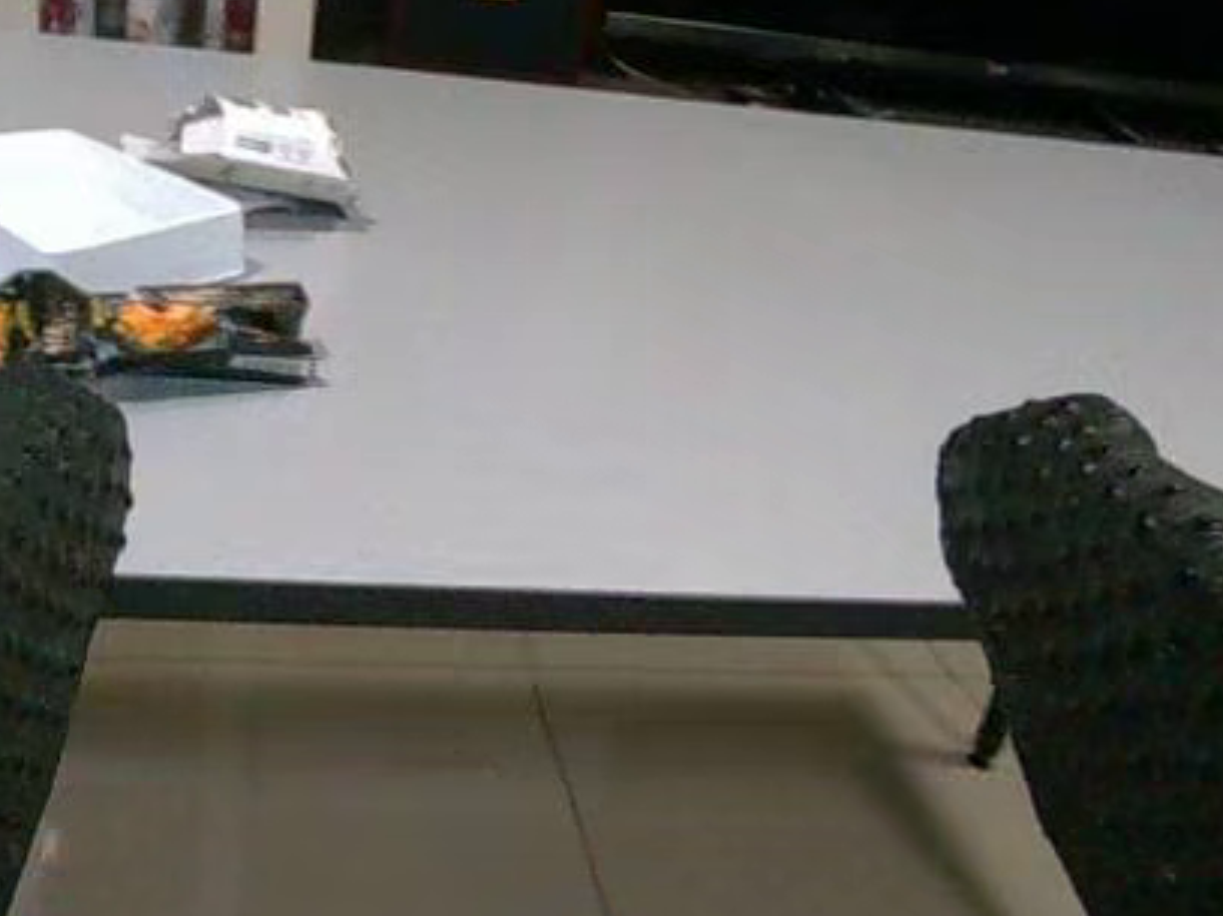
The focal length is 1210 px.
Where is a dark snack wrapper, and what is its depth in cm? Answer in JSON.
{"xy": [229, 331], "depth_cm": 43.3}
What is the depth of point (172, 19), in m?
1.363
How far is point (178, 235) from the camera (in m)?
0.510
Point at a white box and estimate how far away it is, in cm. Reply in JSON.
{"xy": [55, 199], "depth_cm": 56.9}
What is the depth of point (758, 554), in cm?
38.6
